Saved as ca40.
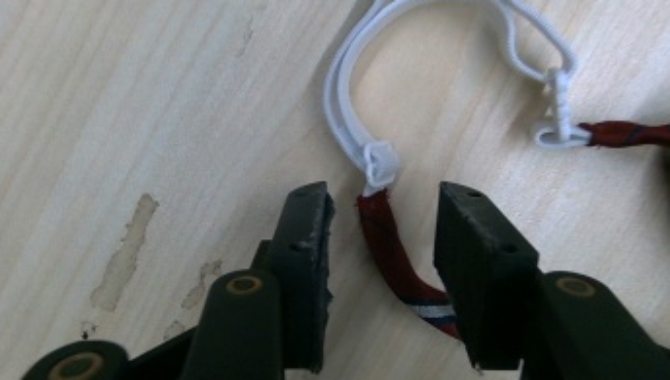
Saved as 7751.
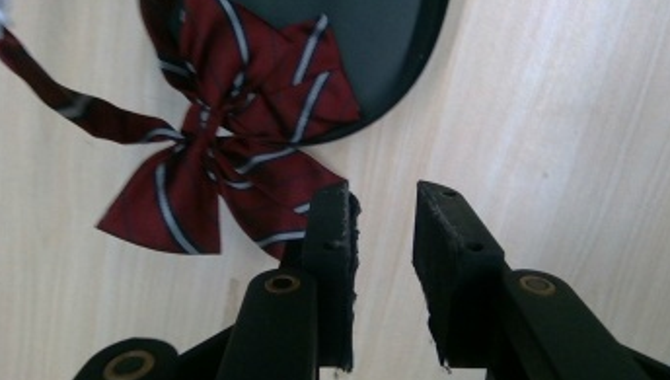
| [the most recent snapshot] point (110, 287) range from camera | 29.0 centimetres |
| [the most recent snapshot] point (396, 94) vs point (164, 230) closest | Point (164, 230) |
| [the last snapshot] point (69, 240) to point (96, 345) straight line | 7.8 centimetres |
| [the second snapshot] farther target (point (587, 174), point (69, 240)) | Point (69, 240) |
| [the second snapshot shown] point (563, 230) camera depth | 24.9 centimetres |
